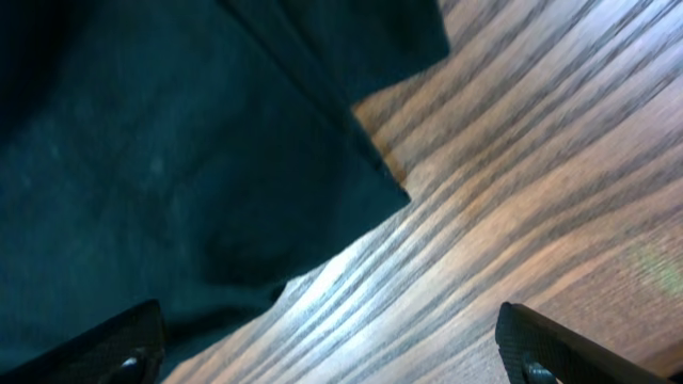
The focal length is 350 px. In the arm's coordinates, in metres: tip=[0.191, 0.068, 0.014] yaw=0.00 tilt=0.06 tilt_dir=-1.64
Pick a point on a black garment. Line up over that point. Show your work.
Black garment: at (195, 176)
Where the gripper would land: (338, 253)
Gap right in the image: about -0.044 m
Gap up in the image: about 0.029 m
Image right, in the arm's axes = (cos(yaw), sin(yaw)) = (cos(0.00), sin(0.00)) = (1.000, 0.000)
Image up, in the arm's axes = (-sin(yaw), cos(yaw)) = (0.000, 1.000)
Move = gap right * image right + gap up * image up = -0.044 * (1.000, 0.000) + 0.029 * (0.000, 1.000) = (-0.044, 0.029) m
New position = tip + move = (0.191, 0.068) + (-0.044, 0.029) = (0.147, 0.097) m
Length of the move = sqrt((-0.044)^2 + 0.029^2) = 0.053 m
Already lined up (within 0.02 m)? 0.053 >= 0.02, so no
